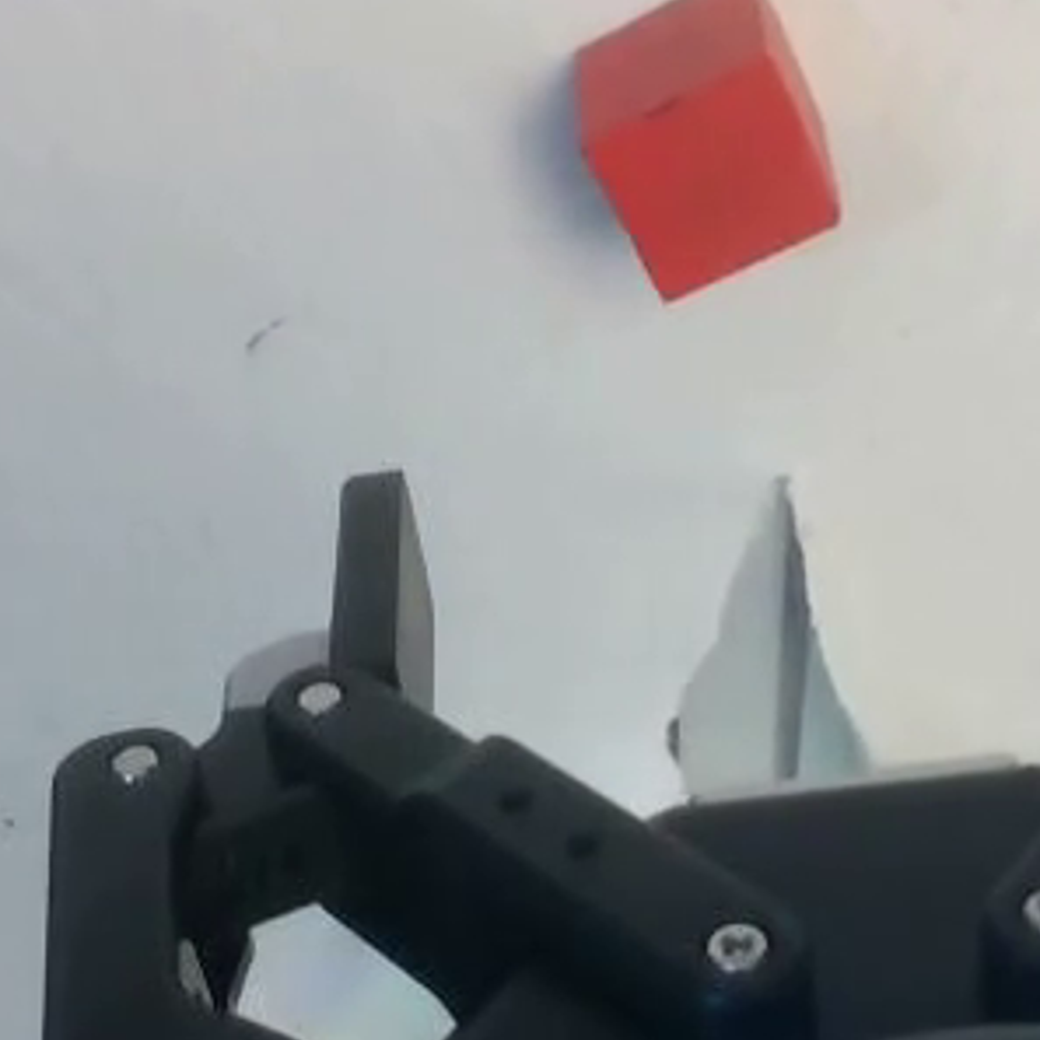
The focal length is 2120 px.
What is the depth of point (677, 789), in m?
0.710
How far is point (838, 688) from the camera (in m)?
0.673
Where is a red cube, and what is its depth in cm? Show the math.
Location: (705, 131)
Opposite edges: (641, 14), (765, 261)
Span in the image = √((765 - 641)² + (261 - 14)²) = 276 px
Actual span ≈ 6.9 cm
Distance from the camera = focal length · actual span / span in the image = 2120 · 6.9 / 276 = 53.0 cm
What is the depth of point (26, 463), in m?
0.626
